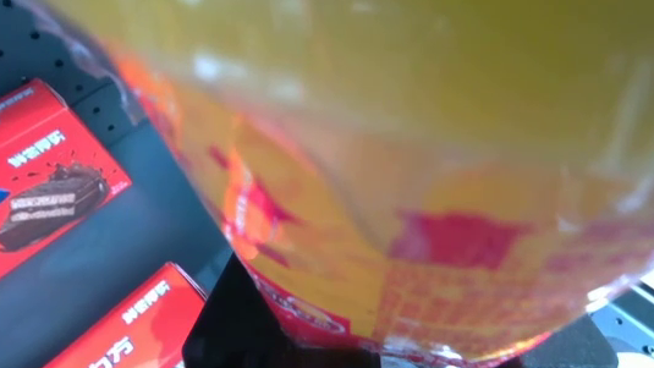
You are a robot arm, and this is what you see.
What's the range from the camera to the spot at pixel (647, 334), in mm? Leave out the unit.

375

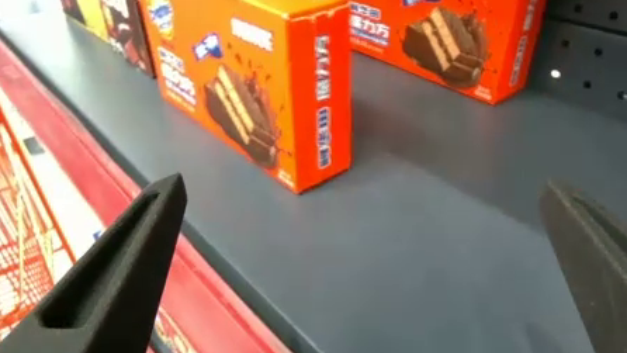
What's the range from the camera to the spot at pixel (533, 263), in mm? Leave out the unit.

226

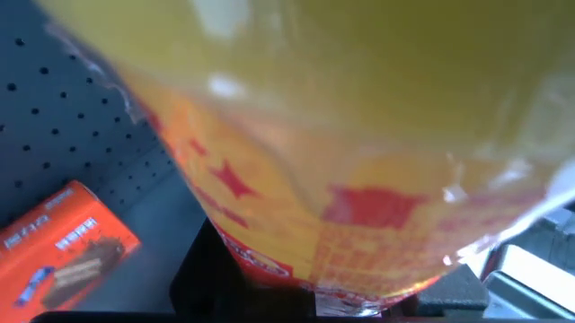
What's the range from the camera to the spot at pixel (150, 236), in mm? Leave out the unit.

337

